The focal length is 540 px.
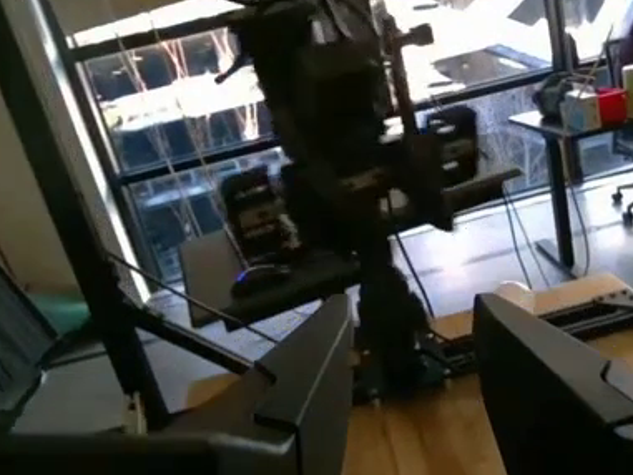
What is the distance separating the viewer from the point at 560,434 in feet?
0.219

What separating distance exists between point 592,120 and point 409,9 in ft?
5.690

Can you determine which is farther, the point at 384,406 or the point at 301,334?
the point at 384,406

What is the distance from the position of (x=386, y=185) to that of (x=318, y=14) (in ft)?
0.437

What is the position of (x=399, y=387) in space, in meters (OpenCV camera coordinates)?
(0.120, 0.214, 0.765)

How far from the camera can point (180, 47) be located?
353.1 centimetres

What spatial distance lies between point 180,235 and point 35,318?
1006mm

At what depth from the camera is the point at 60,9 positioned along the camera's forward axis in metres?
3.456

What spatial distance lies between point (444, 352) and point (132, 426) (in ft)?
1.452

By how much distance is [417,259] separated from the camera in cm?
327.8

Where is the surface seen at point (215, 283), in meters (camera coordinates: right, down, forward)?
(-0.218, 0.099, 1.212)

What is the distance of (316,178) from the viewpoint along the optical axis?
1.074ft

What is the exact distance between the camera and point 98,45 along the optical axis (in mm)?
3548

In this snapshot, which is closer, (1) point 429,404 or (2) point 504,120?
(1) point 429,404

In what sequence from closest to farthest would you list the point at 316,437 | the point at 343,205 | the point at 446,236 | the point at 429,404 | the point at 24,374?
the point at 316,437 < the point at 343,205 < the point at 429,404 < the point at 24,374 < the point at 446,236

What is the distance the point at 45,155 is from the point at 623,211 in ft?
10.825

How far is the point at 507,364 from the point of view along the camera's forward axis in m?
0.083

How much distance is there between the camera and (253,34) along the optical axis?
0.368 m

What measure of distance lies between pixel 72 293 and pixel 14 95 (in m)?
3.438

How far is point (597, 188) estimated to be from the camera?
11.561 ft

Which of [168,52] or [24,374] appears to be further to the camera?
[168,52]

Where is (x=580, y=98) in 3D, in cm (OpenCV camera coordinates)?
(111.1, -58.4, 214.1)

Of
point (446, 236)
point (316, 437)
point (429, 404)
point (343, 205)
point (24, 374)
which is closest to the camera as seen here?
point (316, 437)
